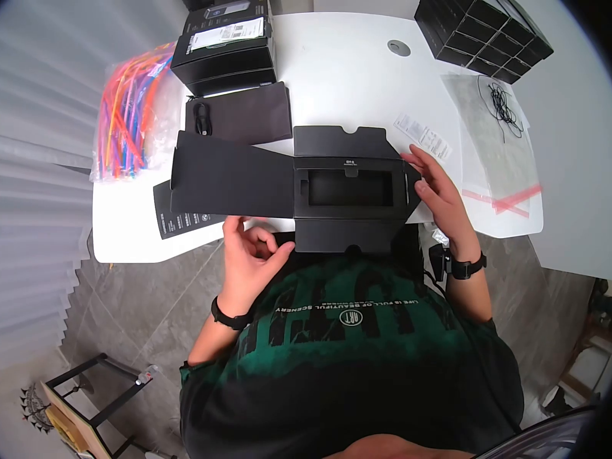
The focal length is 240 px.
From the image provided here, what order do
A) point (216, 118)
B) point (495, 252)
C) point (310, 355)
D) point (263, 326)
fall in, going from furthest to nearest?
1. point (495, 252)
2. point (216, 118)
3. point (263, 326)
4. point (310, 355)

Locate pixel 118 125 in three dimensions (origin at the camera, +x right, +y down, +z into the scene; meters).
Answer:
(-0.406, -0.236, 0.359)

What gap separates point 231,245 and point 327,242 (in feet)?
0.452

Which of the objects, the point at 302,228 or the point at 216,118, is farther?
the point at 216,118

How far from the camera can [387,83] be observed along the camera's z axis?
405 millimetres

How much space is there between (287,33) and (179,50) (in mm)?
262

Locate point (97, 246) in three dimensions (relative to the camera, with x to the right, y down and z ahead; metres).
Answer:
(-0.514, 0.042, 0.411)

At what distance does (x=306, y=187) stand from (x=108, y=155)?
441 mm

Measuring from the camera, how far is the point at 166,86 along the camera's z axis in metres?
0.380

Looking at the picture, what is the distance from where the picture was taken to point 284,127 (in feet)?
1.278

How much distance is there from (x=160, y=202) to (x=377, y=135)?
14.75 inches

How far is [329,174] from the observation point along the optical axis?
1.332ft

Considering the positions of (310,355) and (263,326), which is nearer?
(310,355)

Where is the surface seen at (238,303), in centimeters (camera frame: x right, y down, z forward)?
(-10.3, 11.5, 34.0)

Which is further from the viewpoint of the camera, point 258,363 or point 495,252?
point 495,252

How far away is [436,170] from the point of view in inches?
12.08

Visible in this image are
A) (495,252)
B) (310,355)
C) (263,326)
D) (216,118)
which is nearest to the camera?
(310,355)

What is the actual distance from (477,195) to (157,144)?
67.4cm

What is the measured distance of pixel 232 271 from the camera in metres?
0.322

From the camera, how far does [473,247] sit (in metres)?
0.309

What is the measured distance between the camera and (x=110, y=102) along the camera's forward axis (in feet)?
1.090

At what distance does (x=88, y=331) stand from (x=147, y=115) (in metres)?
1.783

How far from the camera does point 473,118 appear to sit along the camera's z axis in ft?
1.300
